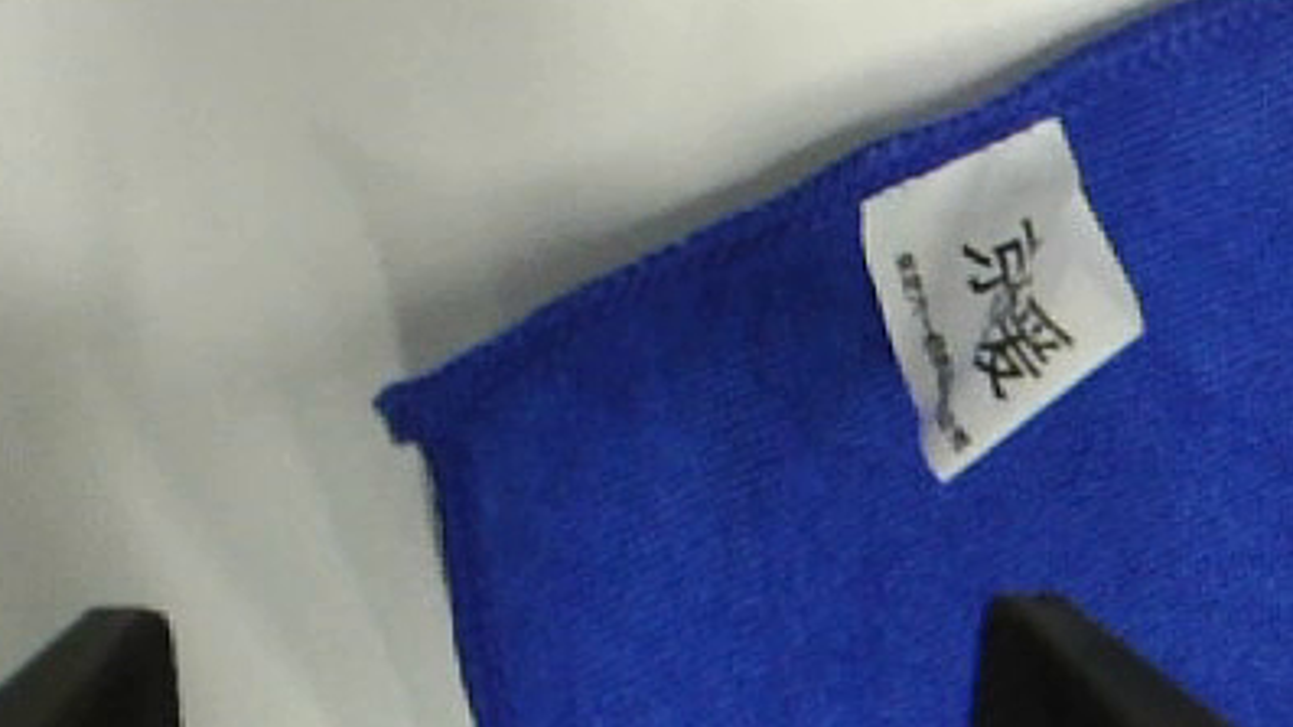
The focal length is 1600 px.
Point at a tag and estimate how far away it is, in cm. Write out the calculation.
Position in the image: (1008, 295)
Opposite edges: (939, 166), (1044, 408)
Size in pixels = √((1044 − 939)² + (408 − 166)²) = 264 px
True size ≈ 2.8 cm
Depth = focal length × true size / size in pixels = 1600 × 2.8 / 264 = 17.0 cm
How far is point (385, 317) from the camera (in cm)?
16.5
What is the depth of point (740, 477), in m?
0.174
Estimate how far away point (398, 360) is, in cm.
16.6
